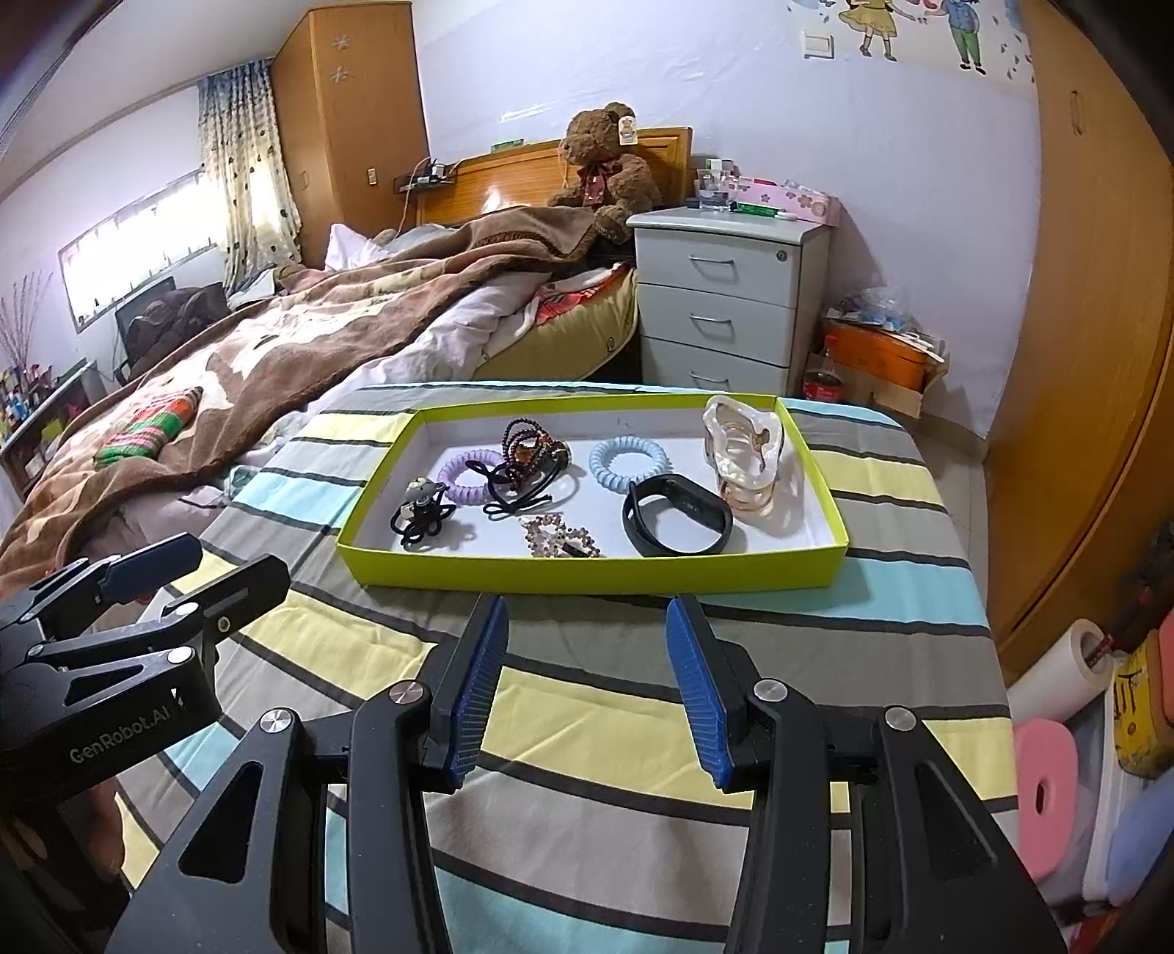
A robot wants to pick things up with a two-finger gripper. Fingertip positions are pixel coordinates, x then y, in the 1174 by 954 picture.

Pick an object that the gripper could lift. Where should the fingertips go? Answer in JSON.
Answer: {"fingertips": [[384, 539], [467, 506]]}

